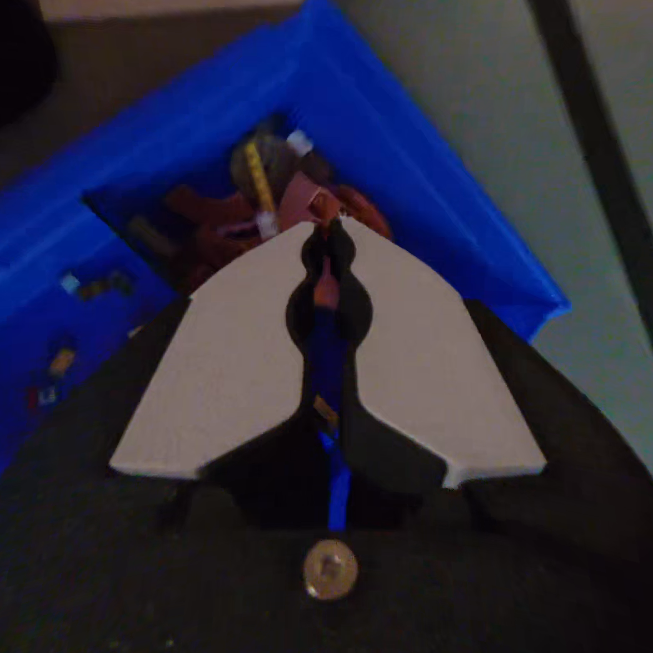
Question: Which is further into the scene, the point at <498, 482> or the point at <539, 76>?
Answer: point at <539, 76>

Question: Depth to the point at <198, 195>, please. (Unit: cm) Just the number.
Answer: 26.7

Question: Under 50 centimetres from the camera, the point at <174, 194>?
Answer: yes

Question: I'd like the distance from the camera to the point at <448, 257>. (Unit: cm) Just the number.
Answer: 28.1

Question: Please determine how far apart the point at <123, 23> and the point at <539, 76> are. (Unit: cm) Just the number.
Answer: 33.4

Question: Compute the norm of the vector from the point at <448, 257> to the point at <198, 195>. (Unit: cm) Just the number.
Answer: 16.1

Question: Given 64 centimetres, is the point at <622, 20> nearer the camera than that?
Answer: yes

